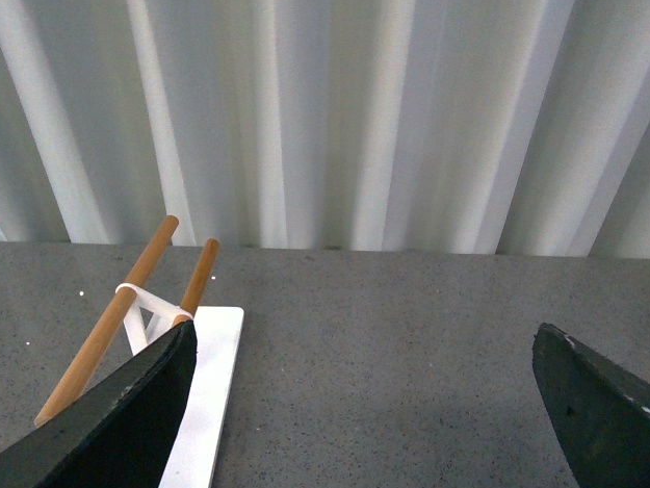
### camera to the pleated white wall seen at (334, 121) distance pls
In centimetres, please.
58.0 centimetres

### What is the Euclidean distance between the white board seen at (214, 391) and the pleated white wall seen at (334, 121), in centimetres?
38.1 centimetres

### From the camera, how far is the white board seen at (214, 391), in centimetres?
40.8 centimetres

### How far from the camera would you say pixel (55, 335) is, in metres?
0.475 metres

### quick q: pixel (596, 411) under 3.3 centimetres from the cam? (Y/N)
N

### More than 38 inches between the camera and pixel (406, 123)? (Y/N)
N

